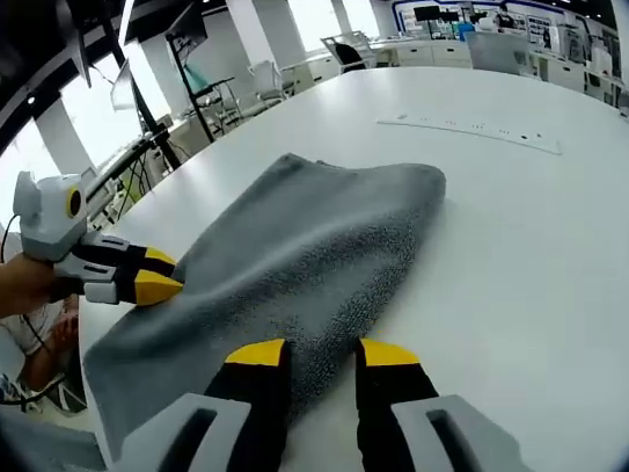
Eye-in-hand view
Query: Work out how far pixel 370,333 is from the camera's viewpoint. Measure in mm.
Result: 134
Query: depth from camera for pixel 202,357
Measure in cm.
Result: 13.1
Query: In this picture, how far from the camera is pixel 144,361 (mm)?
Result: 138
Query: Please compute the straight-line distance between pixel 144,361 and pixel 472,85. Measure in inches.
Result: 30.0
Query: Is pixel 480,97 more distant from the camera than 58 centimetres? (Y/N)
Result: N.
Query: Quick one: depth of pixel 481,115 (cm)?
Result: 29.5
